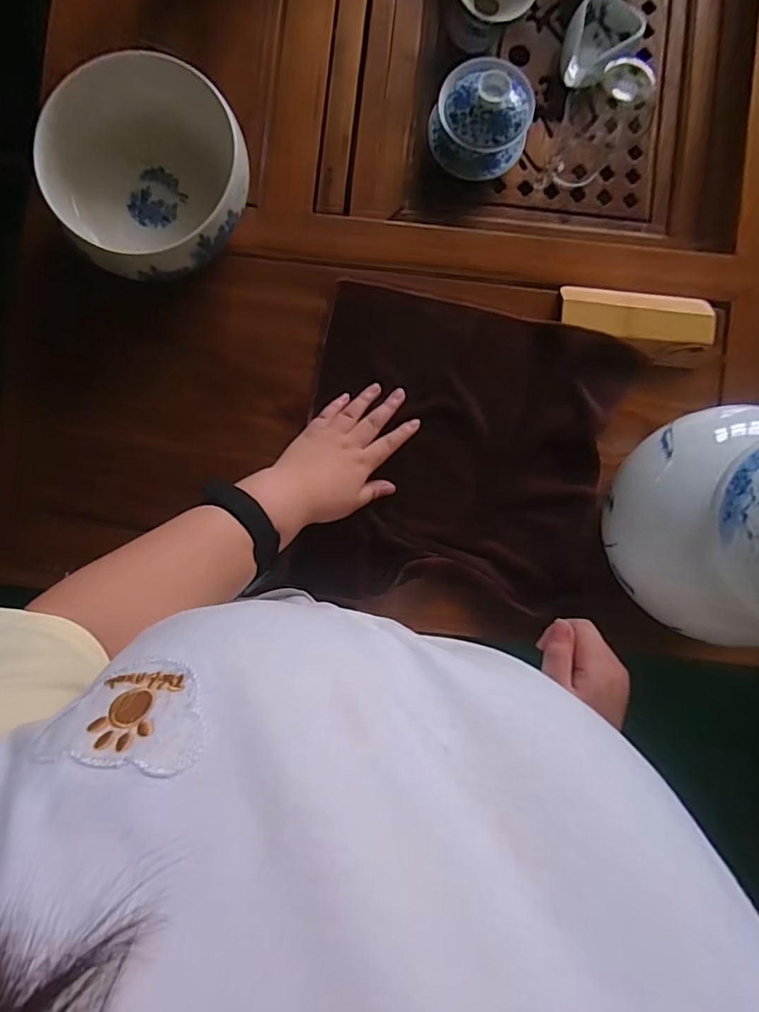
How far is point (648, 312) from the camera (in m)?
0.522
